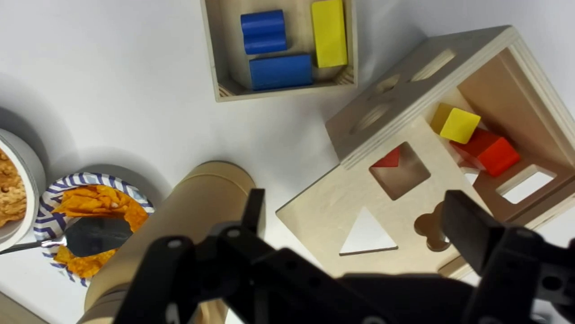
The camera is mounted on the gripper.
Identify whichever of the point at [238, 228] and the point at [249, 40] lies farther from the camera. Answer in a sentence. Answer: Of the point at [238, 228] and the point at [249, 40], the more remote from the camera is the point at [249, 40].
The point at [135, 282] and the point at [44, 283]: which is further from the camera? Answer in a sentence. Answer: Checking the point at [135, 282] against the point at [44, 283], the farther from the camera turns out to be the point at [44, 283].
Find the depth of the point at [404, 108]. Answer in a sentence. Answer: Measured from the camera, the point at [404, 108] is 23.1 cm away.
